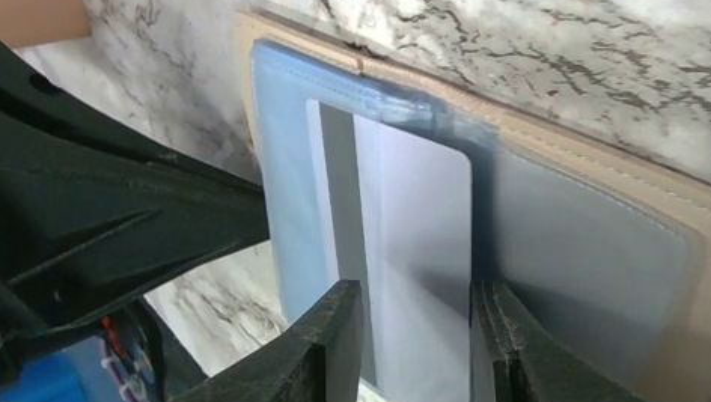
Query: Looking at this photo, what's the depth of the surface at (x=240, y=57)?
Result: About 21.5 cm.
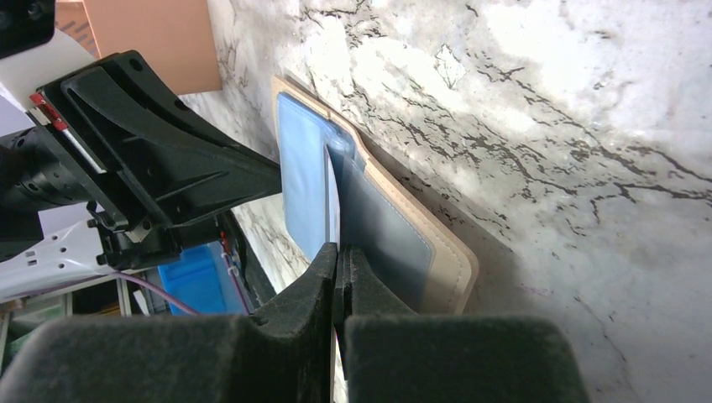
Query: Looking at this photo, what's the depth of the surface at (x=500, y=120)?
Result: About 9.2 cm.
